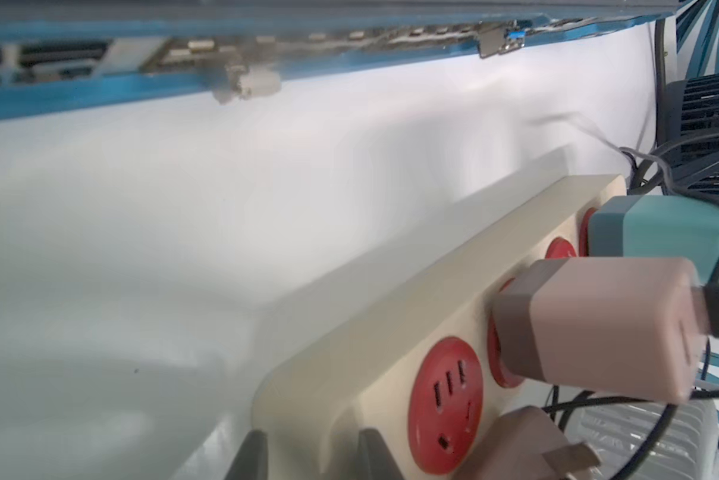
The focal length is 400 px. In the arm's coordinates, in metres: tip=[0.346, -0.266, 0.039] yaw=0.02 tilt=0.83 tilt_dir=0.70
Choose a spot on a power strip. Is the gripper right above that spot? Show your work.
Power strip: pixel (340, 387)
Going straight down, the gripper lands at: (310, 445)
Gap right in the image ≈ 0.009 m
Gap up in the image ≈ 0.011 m
Image right, in the arm's axes = (cos(yaw), sin(yaw)) = (cos(0.02), sin(0.02)) = (1.000, 0.020)
Image up, in the arm's axes = (-sin(yaw), cos(yaw)) = (-0.020, 1.000)
Move = gap right × image right + gap up × image up = 0.009 × (1.000, 0.020) + 0.011 × (-0.020, 1.000) = (0.009, 0.011) m
Goal = tip + move = (0.346, -0.266) + (0.009, 0.011) = (0.355, -0.255) m
Length of the move = √(0.009² + 0.011²) = 0.014 m
Lined up (within 0.02 m)? 0.014 < 0.02, so yes
